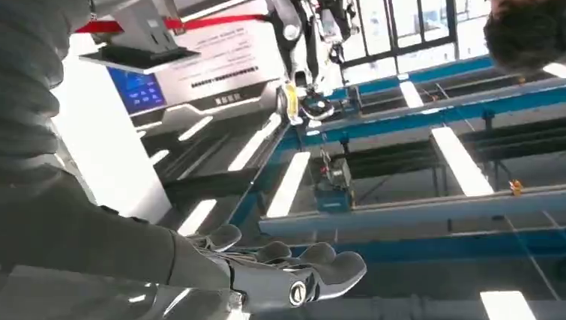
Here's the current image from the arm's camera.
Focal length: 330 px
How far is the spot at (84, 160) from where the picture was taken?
307.9 cm, roughly.

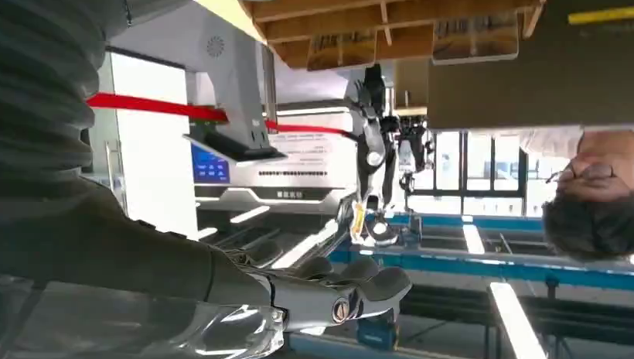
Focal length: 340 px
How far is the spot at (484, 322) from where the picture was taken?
314.1 cm, roughly.

